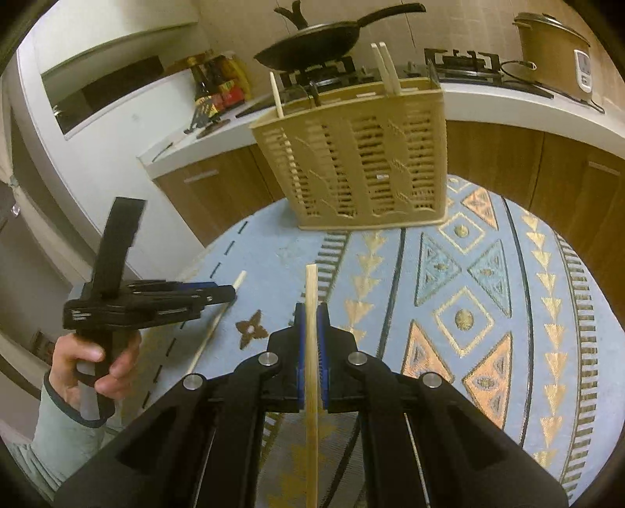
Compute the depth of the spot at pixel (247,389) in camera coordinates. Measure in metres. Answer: 0.066 m
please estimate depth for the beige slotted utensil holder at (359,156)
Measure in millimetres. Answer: 202 mm
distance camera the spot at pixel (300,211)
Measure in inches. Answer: 11.2 in
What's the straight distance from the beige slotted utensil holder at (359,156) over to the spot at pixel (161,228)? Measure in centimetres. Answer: 70.5 cm
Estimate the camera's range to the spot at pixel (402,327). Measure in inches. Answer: 7.1 in
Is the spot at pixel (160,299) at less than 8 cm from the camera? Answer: No
